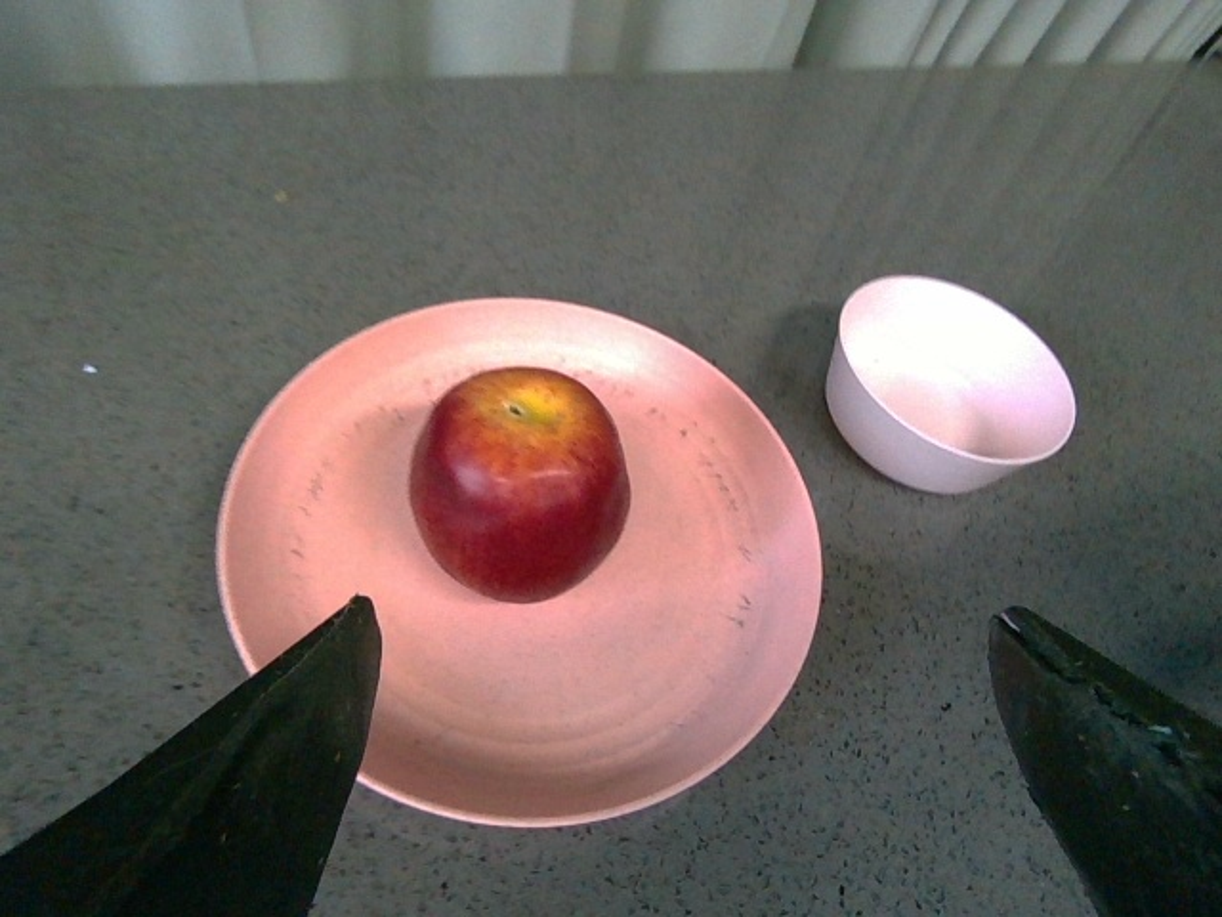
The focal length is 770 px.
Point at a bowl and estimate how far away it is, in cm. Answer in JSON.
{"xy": [948, 392], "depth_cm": 40.4}
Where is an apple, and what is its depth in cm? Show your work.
Location: (520, 491)
Endpoints: (490, 371), (546, 596)
Apparent span = sqrt((546 - 490)^2 + (596 - 371)^2) = 232 px
Actual span: about 7.8 cm
Distance from the camera = focal length * actual span / apparent span = 770 * 7.8 / 232 = 25.9 cm
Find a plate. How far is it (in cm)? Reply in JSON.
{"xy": [575, 707], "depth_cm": 26.9}
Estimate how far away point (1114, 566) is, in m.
0.36
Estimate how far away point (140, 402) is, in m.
0.32
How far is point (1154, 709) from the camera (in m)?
0.08
